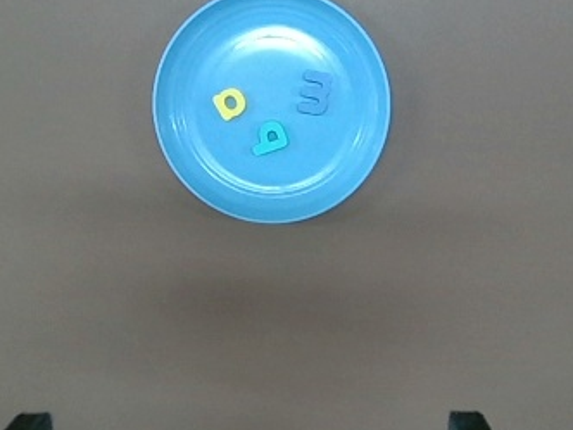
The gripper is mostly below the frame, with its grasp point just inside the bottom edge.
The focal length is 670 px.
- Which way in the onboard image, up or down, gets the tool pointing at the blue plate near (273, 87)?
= up
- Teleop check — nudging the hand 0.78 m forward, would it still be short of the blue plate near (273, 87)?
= No
